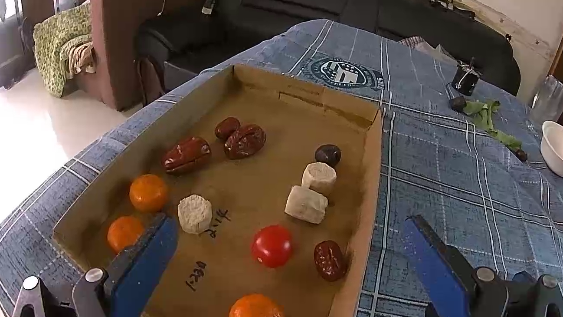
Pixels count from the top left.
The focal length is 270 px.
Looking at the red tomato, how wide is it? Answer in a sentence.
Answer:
It measures about 2.8 cm.
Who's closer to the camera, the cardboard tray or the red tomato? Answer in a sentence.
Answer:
The red tomato is nearer the lens.
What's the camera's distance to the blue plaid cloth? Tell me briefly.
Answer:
About 34.4 cm.
